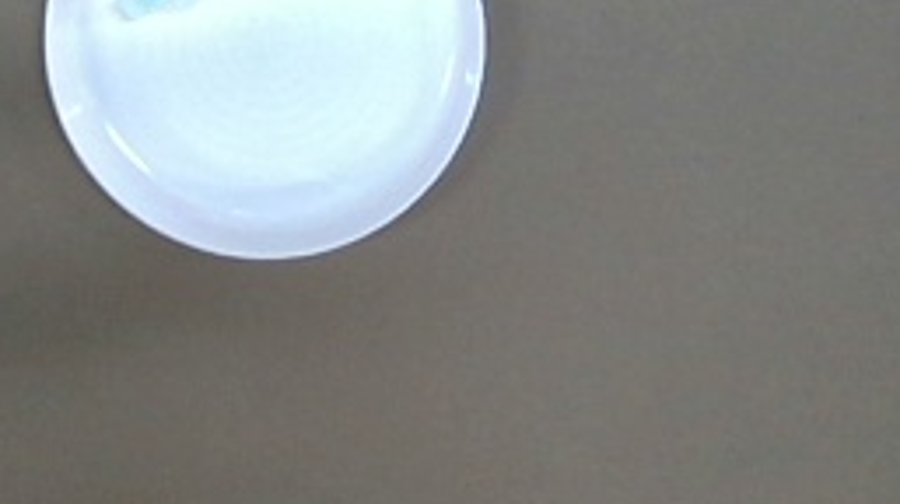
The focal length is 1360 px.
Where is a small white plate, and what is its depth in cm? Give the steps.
Position in the image: (267, 117)
Endpoints: (47, 40), (485, 40)
Size in pixels = 485 − 47 = 438 px
True size ≈ 18.5 cm
Depth = focal length × true size / size in pixels = 1360 × 18.5 / 438 = 57.4 cm
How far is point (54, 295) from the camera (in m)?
0.60
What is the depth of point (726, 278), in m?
0.60
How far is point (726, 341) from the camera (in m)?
0.60
